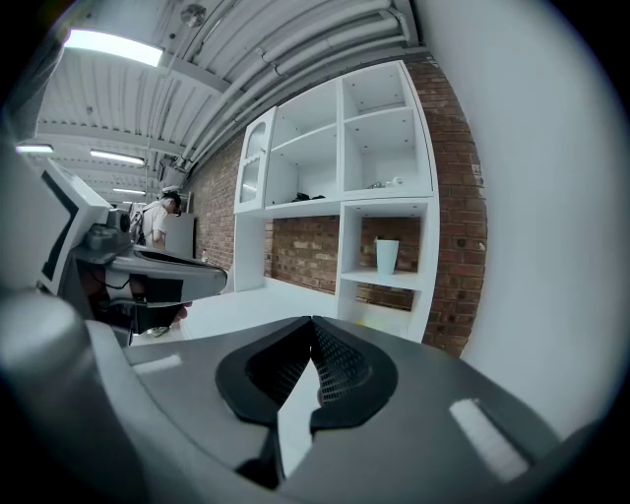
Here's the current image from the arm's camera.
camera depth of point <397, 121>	16.3 in
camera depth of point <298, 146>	25.8 in
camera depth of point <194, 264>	5.1 in
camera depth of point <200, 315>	21.9 in
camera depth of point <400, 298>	25.8 in
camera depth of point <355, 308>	26.4 in
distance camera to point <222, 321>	21.8 in
